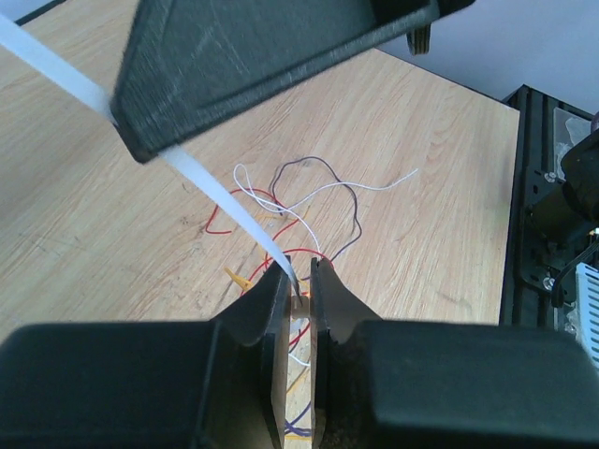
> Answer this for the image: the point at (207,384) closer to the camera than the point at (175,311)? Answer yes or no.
Yes.
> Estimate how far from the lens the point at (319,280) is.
11.3 cm.
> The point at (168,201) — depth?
39.4 cm.
